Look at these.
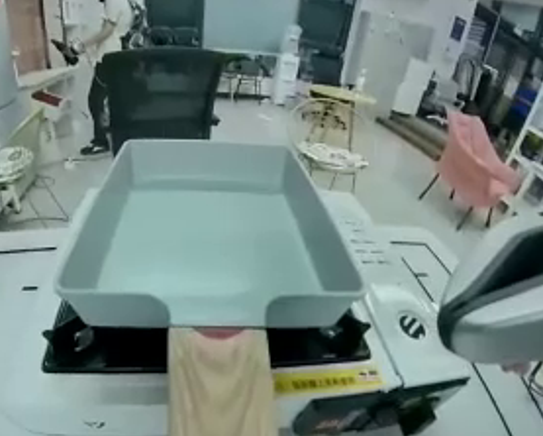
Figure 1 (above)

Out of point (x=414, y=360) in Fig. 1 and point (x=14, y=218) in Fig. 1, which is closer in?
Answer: point (x=414, y=360) in Fig. 1
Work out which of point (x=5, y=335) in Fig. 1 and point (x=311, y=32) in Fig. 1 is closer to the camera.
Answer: point (x=5, y=335) in Fig. 1
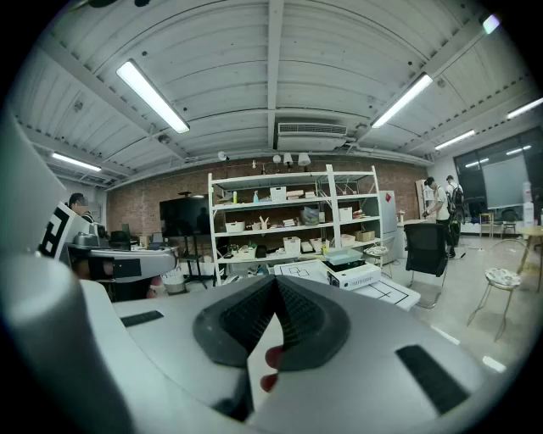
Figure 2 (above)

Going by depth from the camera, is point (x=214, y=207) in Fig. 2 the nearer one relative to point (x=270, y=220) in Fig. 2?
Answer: yes
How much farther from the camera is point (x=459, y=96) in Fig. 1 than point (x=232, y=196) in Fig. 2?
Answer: 9.6 ft
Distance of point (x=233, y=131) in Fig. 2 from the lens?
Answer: roughly 7.3 ft
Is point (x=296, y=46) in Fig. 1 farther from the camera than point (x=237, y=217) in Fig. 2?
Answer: yes
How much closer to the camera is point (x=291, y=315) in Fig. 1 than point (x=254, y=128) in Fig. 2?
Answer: 6.7 ft
